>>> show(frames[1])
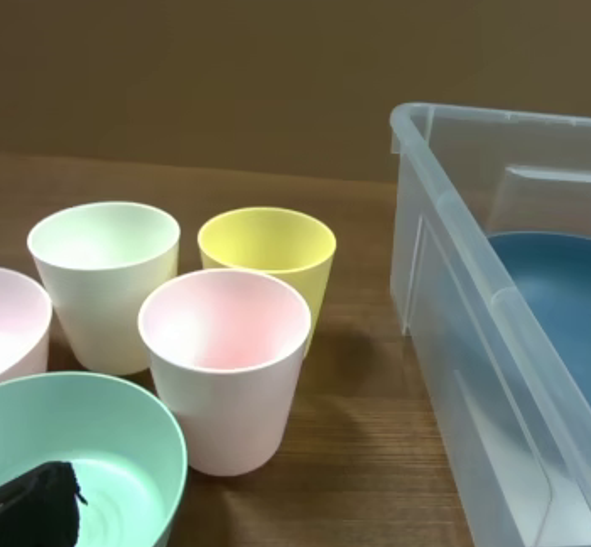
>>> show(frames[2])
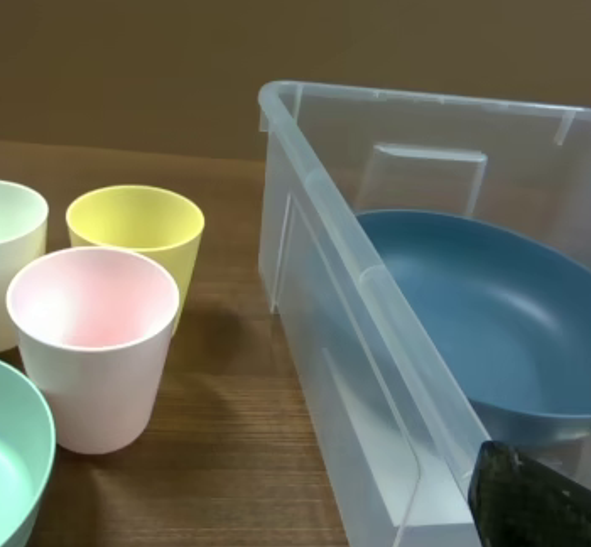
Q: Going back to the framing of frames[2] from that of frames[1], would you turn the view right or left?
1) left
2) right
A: 2
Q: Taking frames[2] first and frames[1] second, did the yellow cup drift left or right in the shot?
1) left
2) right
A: 2
